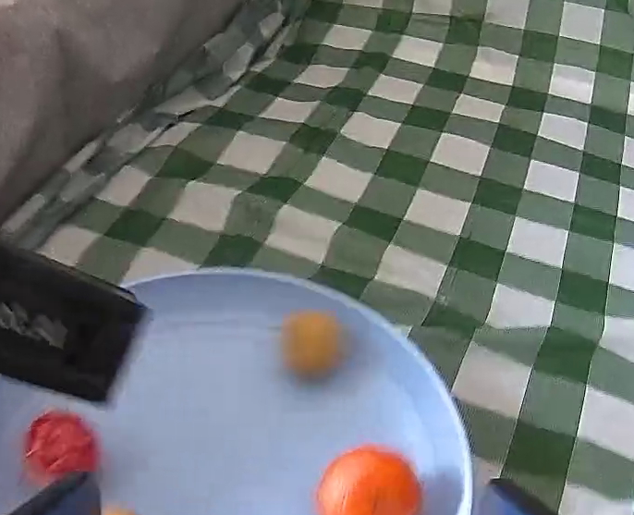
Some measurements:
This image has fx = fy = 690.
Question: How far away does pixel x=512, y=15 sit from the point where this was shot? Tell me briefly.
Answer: 51.6 centimetres from the camera.

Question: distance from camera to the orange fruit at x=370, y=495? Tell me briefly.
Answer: Its depth is about 22.6 centimetres.

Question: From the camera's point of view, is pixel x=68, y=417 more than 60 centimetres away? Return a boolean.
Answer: false

